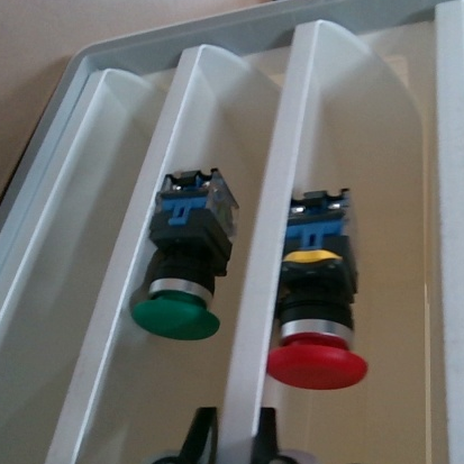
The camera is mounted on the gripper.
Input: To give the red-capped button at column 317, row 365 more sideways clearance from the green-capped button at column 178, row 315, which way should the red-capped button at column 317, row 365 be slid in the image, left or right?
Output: right
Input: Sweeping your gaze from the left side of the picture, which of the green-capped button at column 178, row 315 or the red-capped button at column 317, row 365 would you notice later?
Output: the red-capped button
